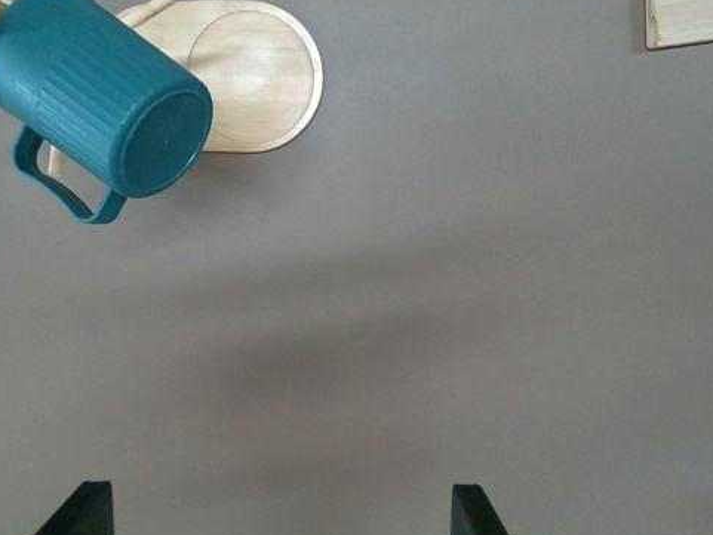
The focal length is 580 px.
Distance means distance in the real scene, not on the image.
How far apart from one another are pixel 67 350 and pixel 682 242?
0.649m

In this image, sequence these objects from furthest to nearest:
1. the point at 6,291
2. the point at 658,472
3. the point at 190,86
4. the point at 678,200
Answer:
the point at 658,472, the point at 678,200, the point at 6,291, the point at 190,86

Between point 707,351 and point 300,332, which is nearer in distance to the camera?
point 300,332

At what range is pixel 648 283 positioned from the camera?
0.616m

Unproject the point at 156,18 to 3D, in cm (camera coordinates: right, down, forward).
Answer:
(-18.5, -23.1, 52.2)

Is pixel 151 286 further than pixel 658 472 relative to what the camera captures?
No

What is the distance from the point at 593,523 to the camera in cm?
66.8

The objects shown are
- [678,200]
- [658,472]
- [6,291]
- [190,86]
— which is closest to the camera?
[190,86]

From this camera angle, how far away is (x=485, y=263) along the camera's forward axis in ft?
1.962

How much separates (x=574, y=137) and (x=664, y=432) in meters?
0.344

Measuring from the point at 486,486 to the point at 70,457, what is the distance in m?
0.463

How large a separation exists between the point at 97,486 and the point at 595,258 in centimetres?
56.0

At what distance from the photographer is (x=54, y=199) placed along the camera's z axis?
0.552m

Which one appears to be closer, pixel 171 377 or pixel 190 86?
pixel 190 86

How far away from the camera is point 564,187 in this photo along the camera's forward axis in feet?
1.934

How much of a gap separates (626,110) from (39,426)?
68.9 centimetres

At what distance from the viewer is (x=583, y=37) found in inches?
22.14

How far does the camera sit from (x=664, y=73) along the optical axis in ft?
1.888

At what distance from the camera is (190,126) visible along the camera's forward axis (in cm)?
31.7

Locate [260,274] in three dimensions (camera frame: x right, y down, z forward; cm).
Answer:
(-9.9, 0.8, 58.2)

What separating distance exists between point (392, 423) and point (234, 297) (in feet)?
0.715

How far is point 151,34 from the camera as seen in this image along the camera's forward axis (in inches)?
20.70

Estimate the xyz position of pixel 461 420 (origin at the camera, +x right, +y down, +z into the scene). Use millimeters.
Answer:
(114, 166, 630)
